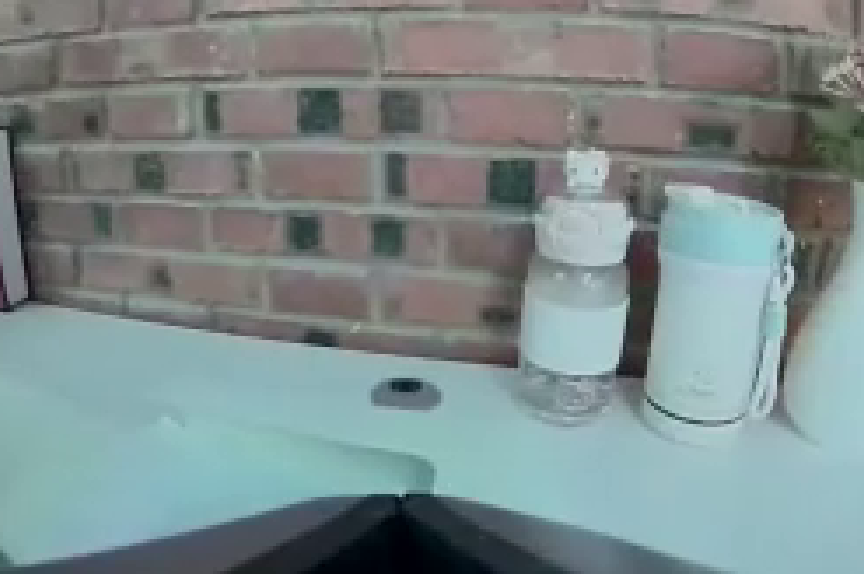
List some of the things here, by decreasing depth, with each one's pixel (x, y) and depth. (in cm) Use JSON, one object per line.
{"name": "clear glass bottle", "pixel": [575, 306], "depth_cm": 35.7}
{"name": "white thermos bottle", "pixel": [725, 281], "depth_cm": 31.4}

